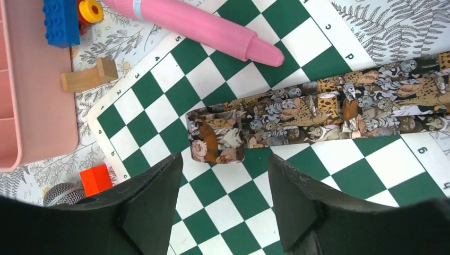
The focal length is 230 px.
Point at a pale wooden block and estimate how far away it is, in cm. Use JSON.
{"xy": [87, 76], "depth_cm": 31.3}
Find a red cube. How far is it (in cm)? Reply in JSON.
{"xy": [95, 179], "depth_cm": 30.7}
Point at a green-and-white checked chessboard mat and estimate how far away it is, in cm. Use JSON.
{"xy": [154, 90], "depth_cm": 29.4}
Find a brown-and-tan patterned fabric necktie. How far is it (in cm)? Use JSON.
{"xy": [329, 109], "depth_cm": 21.8}
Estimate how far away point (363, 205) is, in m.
0.07
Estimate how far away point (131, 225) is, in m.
0.07
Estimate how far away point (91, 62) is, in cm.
32.5
